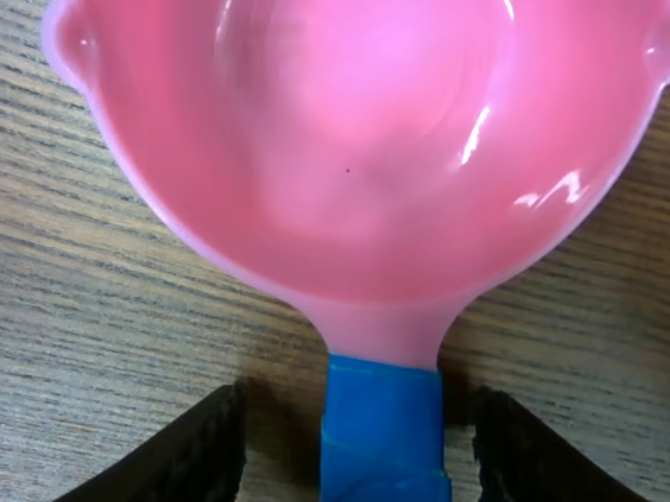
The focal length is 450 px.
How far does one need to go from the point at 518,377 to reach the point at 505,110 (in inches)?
2.28

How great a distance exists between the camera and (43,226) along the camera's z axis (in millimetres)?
98

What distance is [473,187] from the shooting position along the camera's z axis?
3.31 inches

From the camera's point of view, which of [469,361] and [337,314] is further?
[469,361]

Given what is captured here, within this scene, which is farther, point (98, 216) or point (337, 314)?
point (98, 216)

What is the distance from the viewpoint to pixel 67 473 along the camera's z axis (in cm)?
10.3

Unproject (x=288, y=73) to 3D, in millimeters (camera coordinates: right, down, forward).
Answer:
(-9, -34, 87)

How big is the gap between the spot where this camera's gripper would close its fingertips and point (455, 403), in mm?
21

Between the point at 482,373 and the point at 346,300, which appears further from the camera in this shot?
the point at 482,373

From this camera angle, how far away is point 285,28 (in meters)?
0.087

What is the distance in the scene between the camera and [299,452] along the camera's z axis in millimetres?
102

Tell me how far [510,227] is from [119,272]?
0.259 feet

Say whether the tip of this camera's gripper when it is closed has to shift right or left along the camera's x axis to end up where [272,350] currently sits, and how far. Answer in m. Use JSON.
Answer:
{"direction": "left", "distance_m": 0.020}

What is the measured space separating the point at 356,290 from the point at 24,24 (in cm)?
8.4

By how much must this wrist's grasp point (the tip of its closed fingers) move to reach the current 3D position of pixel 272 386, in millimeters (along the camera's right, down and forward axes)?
(-20, -4, 5)

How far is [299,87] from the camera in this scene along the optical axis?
8.8cm

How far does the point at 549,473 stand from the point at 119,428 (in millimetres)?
87

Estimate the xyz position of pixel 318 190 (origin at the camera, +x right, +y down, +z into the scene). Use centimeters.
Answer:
(-0.3, -1.2, 8.8)

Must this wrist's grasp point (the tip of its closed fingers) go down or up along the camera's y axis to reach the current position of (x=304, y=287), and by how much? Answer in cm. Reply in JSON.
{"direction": "up", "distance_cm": 2.8}

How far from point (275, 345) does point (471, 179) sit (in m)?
0.053

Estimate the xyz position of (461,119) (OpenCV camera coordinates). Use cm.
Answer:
(2.5, -2.6, 8.7)

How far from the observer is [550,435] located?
7.0 cm

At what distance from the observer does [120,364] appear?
100 mm

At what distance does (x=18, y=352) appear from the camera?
3.95 inches

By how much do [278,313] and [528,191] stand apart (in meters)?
0.056
